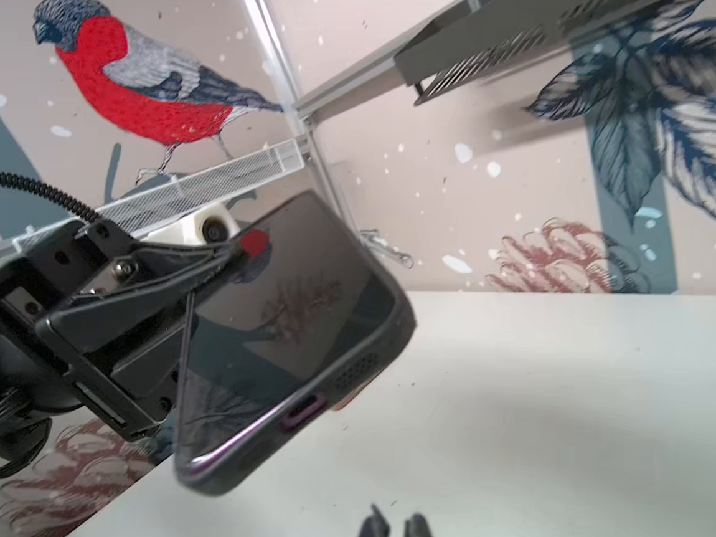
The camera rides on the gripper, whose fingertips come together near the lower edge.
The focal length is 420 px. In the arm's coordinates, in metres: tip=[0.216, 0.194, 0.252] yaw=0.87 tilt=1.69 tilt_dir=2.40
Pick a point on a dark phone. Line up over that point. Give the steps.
Dark phone: at (310, 321)
Where the gripper would land: below the picture
Offset right in the picture ≈ -0.011 m
Offset up in the picture ≈ 0.041 m
Picture right, in the arm's axes = (cos(yaw), sin(yaw)) = (cos(0.87), sin(0.87)) = (0.645, 0.764)
Picture up, in the arm's axes = (-sin(yaw), cos(yaw)) = (-0.764, 0.645)
Move = offset right * picture right + offset up * picture up = -0.011 * (0.645, 0.764) + 0.041 * (-0.764, 0.645) = (-0.038, 0.018) m
Goal = tip + move = (0.216, 0.194) + (-0.038, 0.018) = (0.178, 0.212) m
Length of the move = sqrt((-0.038)^2 + 0.018^2) = 0.042 m
Lined up already (within 0.02 m)? 0.042 >= 0.02, so no
